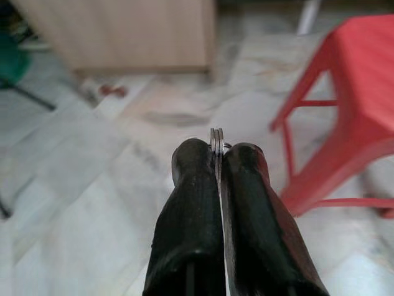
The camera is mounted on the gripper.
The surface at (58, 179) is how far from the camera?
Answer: 0.914 m.
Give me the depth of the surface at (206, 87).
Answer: 1.017 m.
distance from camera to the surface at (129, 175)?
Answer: 0.891 m.
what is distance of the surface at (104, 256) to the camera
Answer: 0.790 m.
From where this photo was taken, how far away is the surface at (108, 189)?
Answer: 0.878 m.
